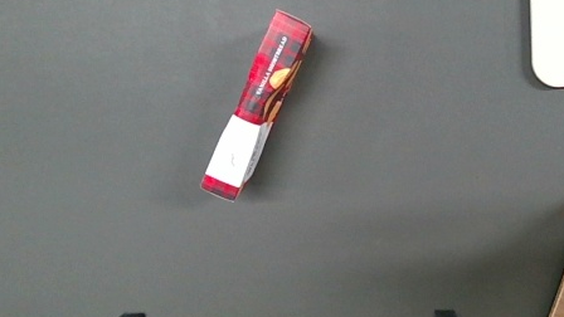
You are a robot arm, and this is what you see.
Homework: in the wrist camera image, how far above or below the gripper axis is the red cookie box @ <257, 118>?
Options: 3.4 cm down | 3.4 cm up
3.4 cm up
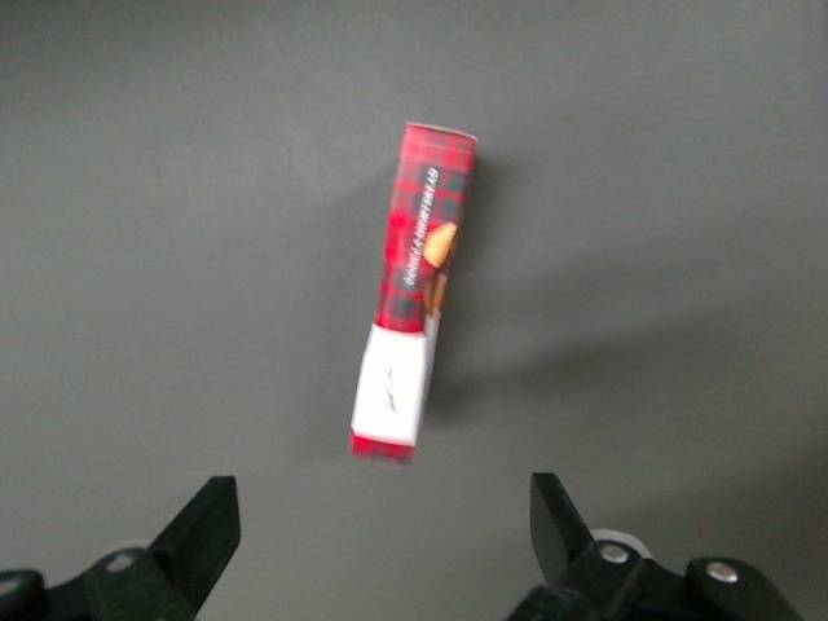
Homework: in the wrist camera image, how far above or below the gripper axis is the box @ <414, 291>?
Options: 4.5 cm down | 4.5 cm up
4.5 cm up
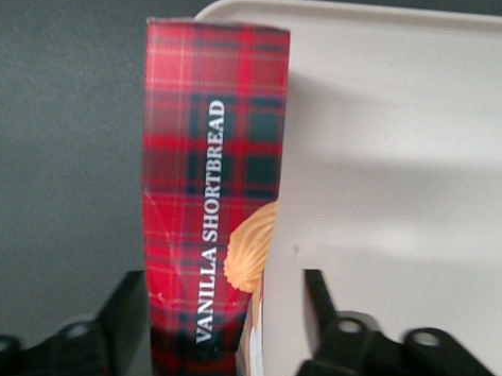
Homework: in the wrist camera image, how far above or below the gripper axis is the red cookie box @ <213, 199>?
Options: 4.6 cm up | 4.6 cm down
4.6 cm up
